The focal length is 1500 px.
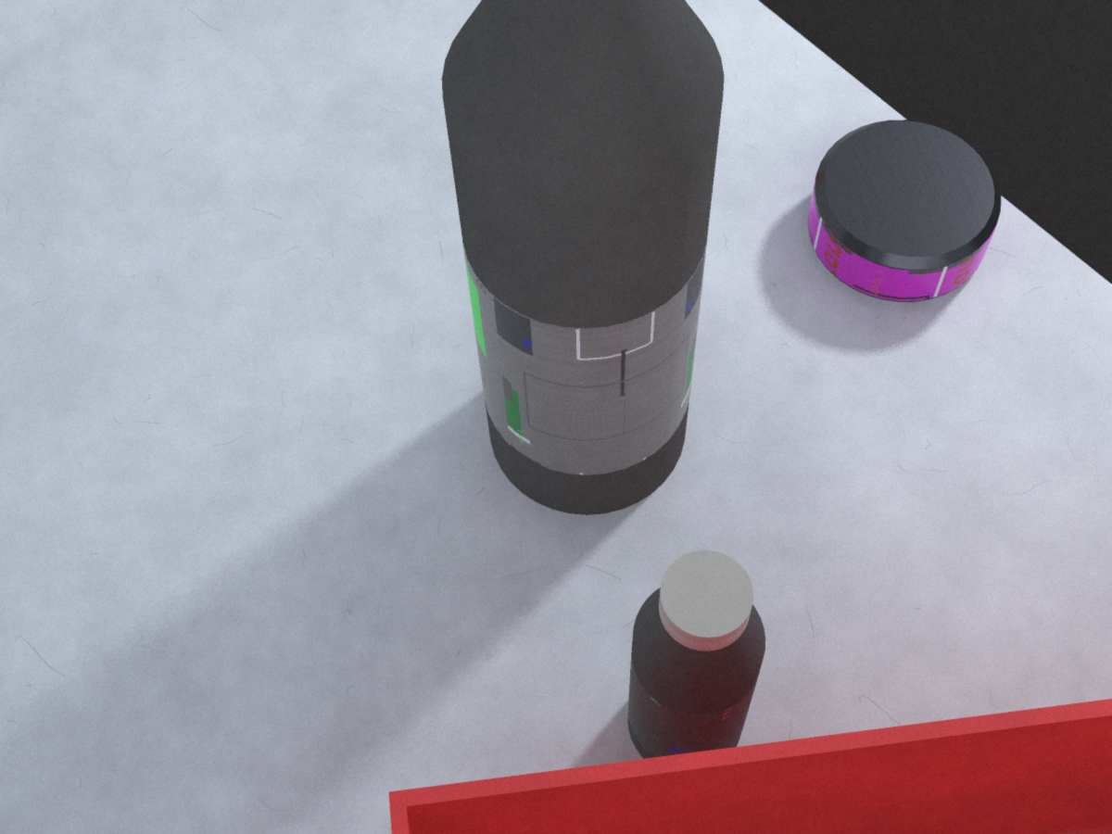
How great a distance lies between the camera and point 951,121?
50.81 inches

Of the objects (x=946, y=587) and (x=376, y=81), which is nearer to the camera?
(x=946, y=587)

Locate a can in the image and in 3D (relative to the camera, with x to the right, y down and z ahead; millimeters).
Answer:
(903, 210), at (157, -94, 680)

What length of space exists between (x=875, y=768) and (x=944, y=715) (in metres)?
0.17

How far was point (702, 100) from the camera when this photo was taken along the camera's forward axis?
451 mm

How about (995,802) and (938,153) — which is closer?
(995,802)

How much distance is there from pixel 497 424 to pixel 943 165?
24.6cm

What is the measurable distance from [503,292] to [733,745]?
204mm

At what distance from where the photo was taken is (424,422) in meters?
0.68

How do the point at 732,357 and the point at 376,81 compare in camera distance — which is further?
the point at 376,81

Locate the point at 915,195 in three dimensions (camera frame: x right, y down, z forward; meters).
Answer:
(0.164, -0.101, 0.684)

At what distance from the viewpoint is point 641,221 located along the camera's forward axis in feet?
1.53

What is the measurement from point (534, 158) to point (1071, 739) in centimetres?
23.7

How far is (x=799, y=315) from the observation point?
696 mm

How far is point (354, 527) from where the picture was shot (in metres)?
0.65

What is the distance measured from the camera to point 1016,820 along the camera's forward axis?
21.59 inches

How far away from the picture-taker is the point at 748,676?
0.51 m

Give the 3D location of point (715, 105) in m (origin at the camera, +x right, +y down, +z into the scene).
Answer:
(0.049, -0.095, 0.458)
